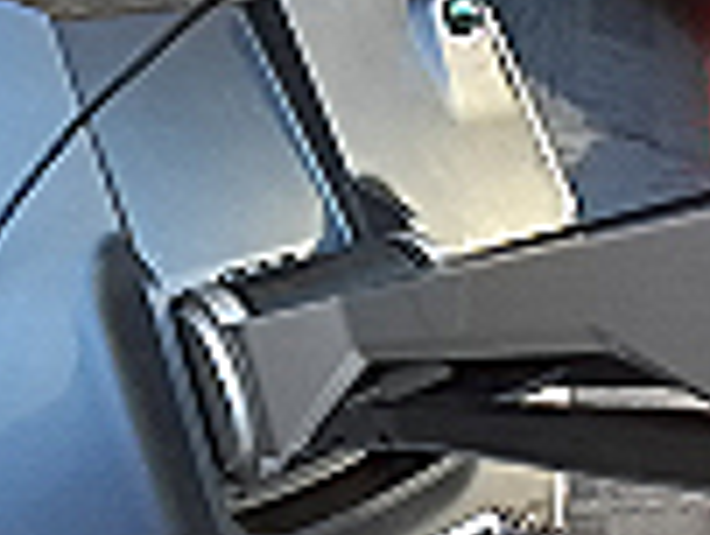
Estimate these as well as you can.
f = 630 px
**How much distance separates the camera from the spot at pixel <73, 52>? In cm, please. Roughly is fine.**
Its depth is about 42 centimeters.

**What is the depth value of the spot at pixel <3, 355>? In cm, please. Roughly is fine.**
I'd estimate 33 centimeters.

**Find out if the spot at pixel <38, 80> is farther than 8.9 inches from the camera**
Yes

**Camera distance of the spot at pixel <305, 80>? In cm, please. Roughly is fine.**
51 centimeters from the camera.

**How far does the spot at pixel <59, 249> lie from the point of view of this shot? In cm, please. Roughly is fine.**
Roughly 37 centimeters.

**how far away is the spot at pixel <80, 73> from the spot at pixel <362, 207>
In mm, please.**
About 228 millimeters apart.

